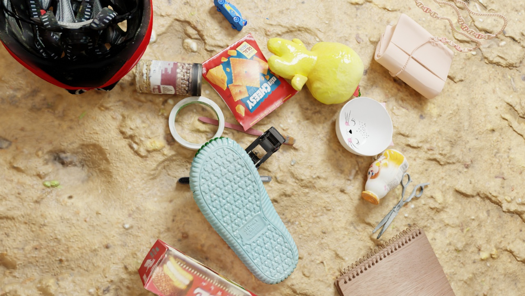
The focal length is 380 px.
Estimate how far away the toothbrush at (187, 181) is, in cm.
65.9
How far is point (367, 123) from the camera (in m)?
0.706
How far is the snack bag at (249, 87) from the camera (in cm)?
68.8
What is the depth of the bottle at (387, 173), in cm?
71.9
